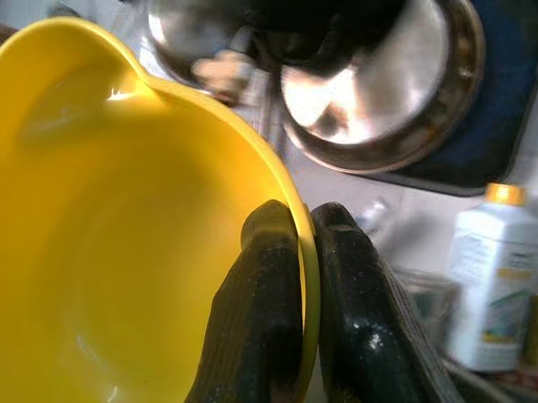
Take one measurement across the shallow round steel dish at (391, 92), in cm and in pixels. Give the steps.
True size ≈ 15.7 cm
Endpoints: (367, 46), (425, 155)
Size in the image = √((425 - 367)² + (155 - 46)²) = 123 px
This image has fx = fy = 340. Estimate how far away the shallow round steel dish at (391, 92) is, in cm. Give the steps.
Distance = focal length × true size / size in the image = 340 × 15.7 / 123 = 43.4 cm
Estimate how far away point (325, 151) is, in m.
0.48
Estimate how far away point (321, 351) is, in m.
0.07
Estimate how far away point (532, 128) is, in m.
0.45
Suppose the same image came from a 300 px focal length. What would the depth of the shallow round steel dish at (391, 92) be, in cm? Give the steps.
Distance = focal length × true size / size in the image = 300 × 15.7 / 123 = 38.3 cm
